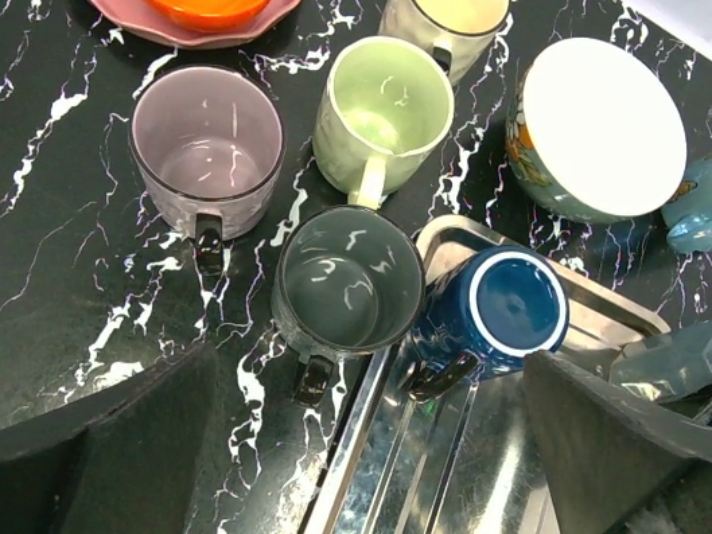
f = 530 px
Q: If you faced the camera, which of your ears, right or left, would be nearer to the mauve mug at x=206, y=129?
A: Right
Q: If this photo were mirrored side-to-side, on which side of centre would the mauve mug at x=206, y=129 be: left or right?
A: Right
